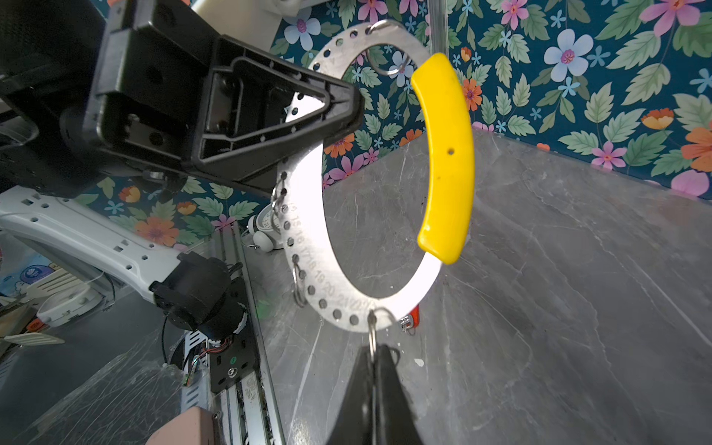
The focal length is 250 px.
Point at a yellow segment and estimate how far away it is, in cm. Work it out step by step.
Location: (436, 84)
Opposite edges: (440, 53), (448, 263)
Size in the image = sqrt((448 - 440)**2 + (263 - 53)**2) = 210 px
True size ~ 7.9 cm
Depth = focal length * true size / size in the image = 250 * 7.9 / 210 = 9.4 cm
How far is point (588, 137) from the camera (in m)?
0.534
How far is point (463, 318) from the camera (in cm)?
36.4
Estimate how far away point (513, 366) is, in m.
0.310
